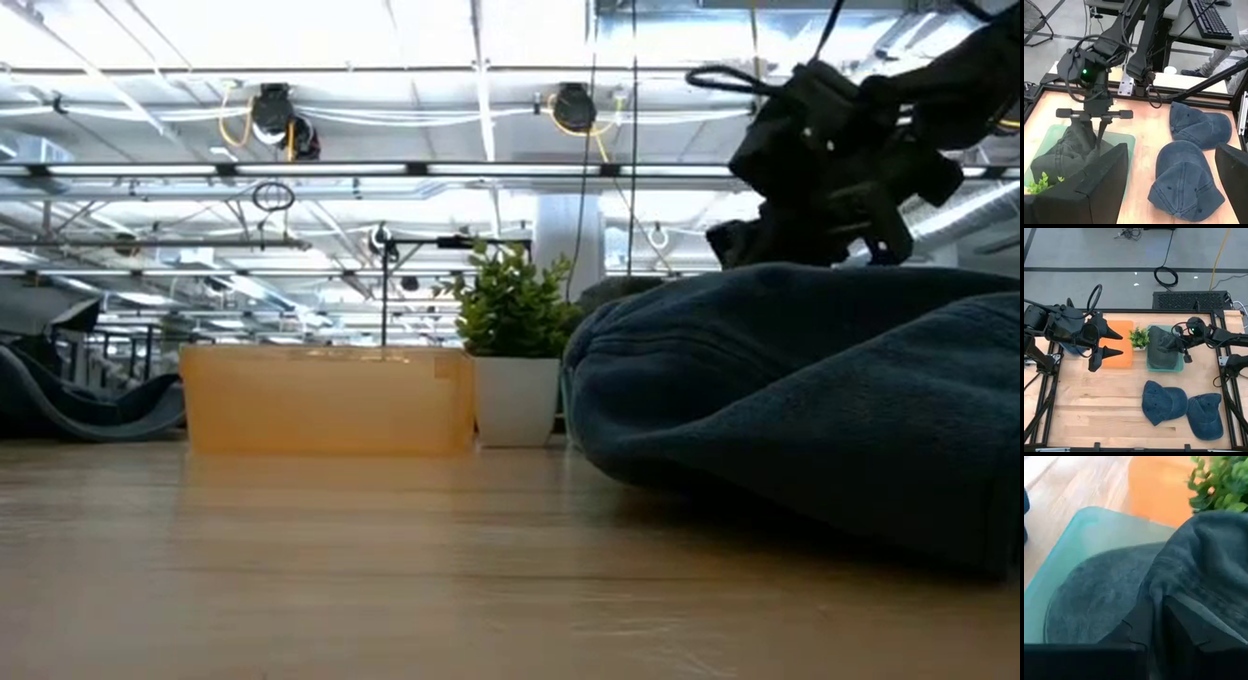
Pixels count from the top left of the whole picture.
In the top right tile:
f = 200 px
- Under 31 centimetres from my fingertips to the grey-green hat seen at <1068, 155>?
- no
